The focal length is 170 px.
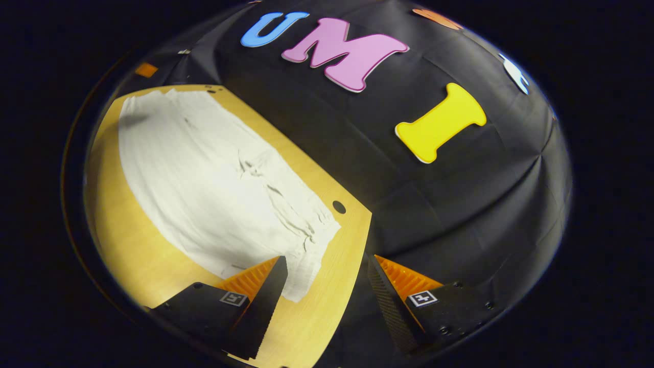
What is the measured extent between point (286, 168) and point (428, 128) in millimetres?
459

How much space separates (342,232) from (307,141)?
0.391 m

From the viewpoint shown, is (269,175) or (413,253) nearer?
(269,175)

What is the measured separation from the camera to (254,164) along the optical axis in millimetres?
393

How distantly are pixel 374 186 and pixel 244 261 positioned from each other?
0.509 m

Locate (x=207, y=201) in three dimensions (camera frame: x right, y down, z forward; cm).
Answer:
(-21.5, 2.7, 23.2)

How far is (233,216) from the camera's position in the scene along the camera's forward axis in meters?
0.252

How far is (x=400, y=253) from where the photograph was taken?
0.674 m

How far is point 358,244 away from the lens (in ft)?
1.489

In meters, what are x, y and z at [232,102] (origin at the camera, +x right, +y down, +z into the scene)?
(-0.423, -0.429, 0.541)

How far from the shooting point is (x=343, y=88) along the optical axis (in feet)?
1.379

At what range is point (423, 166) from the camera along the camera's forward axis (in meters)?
0.475

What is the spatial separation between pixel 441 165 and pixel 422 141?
117mm

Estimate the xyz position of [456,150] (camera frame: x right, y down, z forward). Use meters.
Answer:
(0.414, -0.140, 0.395)

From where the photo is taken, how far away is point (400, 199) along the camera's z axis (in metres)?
0.580

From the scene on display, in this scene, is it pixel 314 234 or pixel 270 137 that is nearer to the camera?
pixel 314 234

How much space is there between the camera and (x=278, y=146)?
545mm

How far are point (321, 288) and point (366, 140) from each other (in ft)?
1.588

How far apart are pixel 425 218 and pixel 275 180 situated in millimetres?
587

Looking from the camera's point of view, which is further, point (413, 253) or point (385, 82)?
point (413, 253)

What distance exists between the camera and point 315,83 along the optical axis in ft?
1.434
